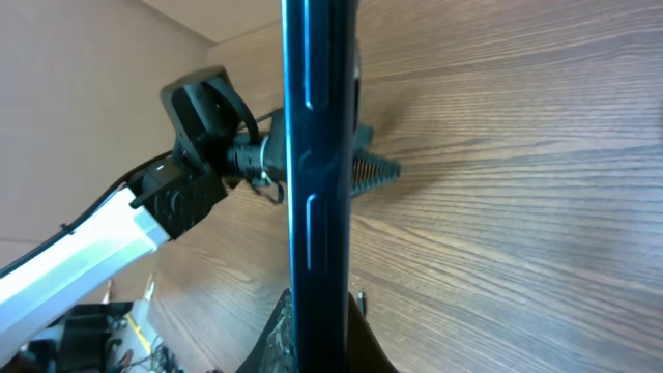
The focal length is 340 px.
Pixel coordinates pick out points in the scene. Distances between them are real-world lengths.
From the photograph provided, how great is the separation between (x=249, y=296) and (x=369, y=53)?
48.1 centimetres

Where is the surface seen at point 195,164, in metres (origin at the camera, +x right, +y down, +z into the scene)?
(-0.136, -0.021, 0.341)

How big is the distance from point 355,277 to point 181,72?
81.4 cm

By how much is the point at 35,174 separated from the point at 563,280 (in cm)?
100.1

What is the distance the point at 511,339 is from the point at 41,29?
1043 mm

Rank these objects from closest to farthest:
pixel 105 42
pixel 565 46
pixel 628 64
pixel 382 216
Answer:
pixel 628 64, pixel 565 46, pixel 382 216, pixel 105 42

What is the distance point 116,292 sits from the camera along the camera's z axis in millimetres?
889

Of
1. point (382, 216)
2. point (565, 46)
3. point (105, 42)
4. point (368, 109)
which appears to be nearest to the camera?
point (565, 46)

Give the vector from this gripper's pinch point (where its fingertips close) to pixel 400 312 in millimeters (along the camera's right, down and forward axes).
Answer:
(89, 123, 321)

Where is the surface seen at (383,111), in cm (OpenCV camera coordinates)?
(8.0, -10.7, 48.9)

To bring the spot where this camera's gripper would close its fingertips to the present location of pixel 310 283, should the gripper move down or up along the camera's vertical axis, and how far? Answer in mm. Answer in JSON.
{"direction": "up", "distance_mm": 18}

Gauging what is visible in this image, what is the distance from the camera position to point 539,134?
34.4cm

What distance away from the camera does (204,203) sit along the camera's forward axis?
339 mm

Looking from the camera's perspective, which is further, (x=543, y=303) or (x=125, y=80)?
(x=125, y=80)

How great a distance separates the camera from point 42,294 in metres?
0.284

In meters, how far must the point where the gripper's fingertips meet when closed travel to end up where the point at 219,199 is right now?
0.279

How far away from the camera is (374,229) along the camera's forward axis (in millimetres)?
463

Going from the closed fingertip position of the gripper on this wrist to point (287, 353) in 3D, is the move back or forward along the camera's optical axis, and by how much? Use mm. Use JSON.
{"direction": "back", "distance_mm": 34}

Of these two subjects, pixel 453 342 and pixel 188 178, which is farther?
pixel 453 342

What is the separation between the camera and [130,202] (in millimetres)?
313

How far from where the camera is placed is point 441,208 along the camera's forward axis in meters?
0.402

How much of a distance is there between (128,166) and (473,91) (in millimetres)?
865

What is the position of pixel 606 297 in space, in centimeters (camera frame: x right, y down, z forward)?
(23.9, 9.7, 28.6)

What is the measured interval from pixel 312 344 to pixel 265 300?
0.574 metres

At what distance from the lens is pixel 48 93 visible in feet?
2.497

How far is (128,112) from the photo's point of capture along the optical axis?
88.2cm

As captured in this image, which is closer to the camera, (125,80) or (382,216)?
(382,216)
